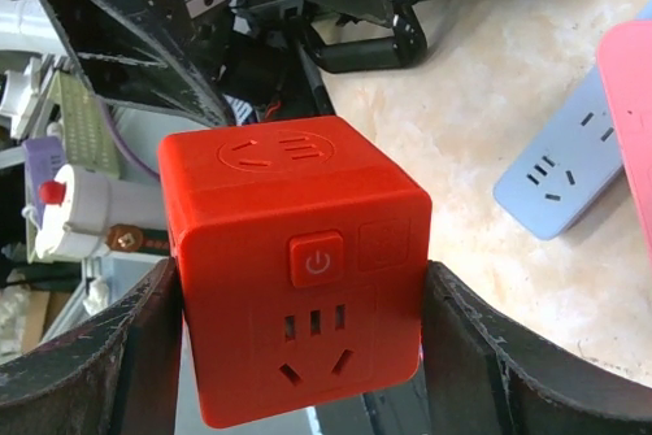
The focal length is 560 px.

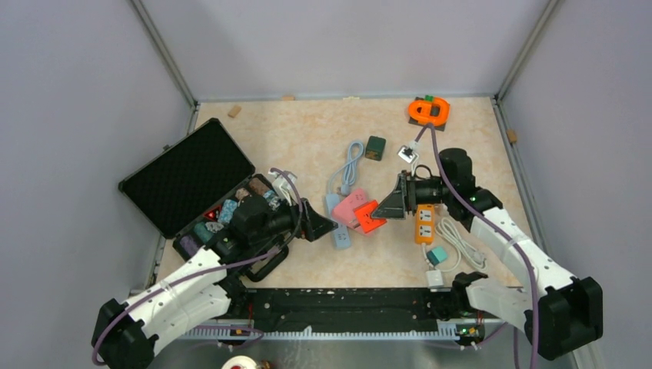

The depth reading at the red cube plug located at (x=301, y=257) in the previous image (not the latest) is twelve centimetres.
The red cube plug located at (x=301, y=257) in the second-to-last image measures six centimetres across.
